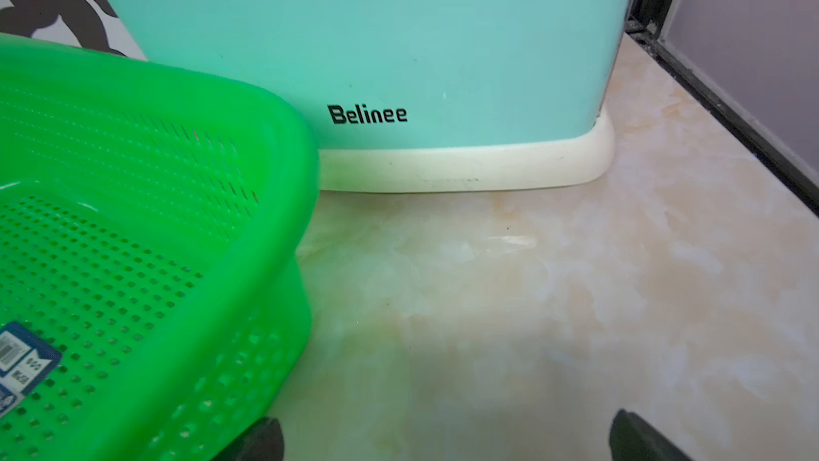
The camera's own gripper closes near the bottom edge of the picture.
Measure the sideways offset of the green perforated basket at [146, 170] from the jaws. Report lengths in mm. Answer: Compared with the fingertips, the green perforated basket at [146, 170] sits off to the side by 166 millimeters to the left.
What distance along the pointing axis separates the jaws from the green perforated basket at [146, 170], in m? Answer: The approach-axis offset between the TCP and the green perforated basket at [146, 170] is 0.118 meters.
